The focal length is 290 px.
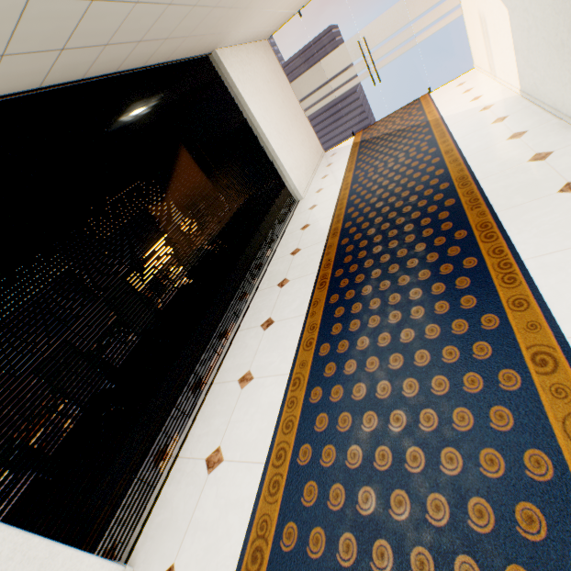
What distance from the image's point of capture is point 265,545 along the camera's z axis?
173 cm

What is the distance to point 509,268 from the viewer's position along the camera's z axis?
221 cm

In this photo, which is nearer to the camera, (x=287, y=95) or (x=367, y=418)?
(x=367, y=418)

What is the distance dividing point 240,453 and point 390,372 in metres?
1.33

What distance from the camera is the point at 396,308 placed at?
2539 mm

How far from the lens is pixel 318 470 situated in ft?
6.19

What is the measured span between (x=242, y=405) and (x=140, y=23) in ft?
11.9

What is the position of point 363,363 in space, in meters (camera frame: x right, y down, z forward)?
(0.61, 0.61, 2.31)

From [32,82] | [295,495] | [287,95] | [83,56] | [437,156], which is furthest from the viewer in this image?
[287,95]

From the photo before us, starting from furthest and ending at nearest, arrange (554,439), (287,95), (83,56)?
(287,95) > (83,56) > (554,439)

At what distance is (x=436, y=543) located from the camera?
1351mm

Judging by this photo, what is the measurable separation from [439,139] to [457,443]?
468cm

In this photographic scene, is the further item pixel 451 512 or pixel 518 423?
pixel 518 423

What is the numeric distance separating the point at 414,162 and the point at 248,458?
4608mm

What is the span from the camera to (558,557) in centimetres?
114

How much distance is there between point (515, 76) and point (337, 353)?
196 inches

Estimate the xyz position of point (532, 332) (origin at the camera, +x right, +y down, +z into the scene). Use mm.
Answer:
(1502, 288, 1792)

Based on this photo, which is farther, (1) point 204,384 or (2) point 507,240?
(1) point 204,384

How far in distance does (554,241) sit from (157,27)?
161 inches

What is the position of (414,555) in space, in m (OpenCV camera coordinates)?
(0.59, 1.25, 1.36)

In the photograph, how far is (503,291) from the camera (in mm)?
2103

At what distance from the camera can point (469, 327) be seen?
2.04 meters

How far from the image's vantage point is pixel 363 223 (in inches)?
158
